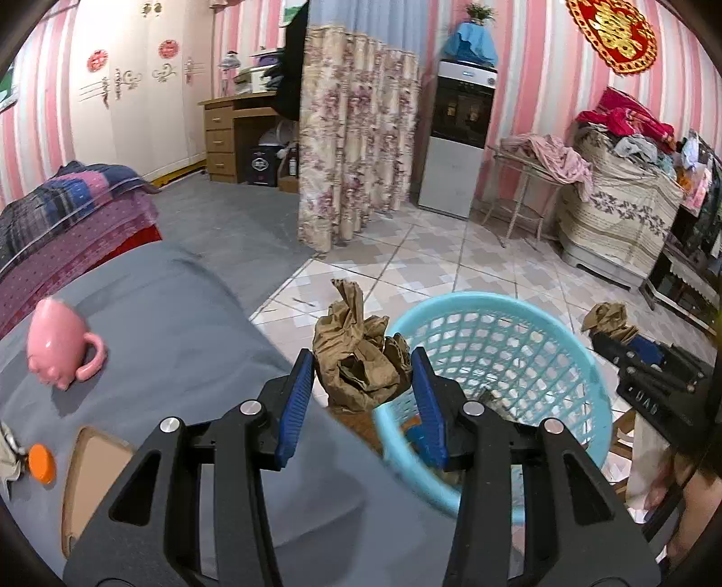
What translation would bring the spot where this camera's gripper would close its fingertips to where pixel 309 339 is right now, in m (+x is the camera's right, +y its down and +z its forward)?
(-0.165, 0.131, 0.742)

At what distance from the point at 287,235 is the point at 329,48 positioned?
0.92 m

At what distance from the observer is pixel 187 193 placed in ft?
6.13

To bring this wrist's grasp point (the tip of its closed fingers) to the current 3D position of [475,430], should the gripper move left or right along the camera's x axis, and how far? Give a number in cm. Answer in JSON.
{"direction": "right", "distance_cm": 3.2}

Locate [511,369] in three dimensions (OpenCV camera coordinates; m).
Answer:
(0.203, 0.110, 0.325)

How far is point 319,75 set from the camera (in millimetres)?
730

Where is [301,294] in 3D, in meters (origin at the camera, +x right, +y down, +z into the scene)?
(-0.224, 0.027, 1.032)

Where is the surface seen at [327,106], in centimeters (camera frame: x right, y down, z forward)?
(-11.3, -61.0, 79.7)

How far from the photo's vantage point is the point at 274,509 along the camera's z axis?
0.427ft

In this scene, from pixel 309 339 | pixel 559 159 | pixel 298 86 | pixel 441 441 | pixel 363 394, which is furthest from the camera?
pixel 298 86

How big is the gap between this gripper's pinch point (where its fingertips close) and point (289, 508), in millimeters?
115

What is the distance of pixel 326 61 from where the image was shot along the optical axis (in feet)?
2.28

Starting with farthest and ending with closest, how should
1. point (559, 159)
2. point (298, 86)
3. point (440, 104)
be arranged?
point (440, 104) → point (298, 86) → point (559, 159)

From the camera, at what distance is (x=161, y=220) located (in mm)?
1493

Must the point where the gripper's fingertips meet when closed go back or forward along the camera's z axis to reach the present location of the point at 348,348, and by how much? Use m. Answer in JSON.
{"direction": "back", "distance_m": 0.024}

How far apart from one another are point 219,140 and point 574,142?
2.67 meters

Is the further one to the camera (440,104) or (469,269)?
(440,104)

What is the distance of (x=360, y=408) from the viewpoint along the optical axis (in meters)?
0.10

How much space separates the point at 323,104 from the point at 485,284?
994 mm

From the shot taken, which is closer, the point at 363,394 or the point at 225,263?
the point at 363,394

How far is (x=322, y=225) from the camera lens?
1.10m

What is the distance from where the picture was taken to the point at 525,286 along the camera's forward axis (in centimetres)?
119.6

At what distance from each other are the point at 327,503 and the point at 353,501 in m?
0.02

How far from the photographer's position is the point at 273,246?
128.1 centimetres

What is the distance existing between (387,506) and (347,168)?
1.11m

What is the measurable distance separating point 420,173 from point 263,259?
1191 millimetres

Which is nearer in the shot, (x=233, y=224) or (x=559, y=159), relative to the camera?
(x=559, y=159)
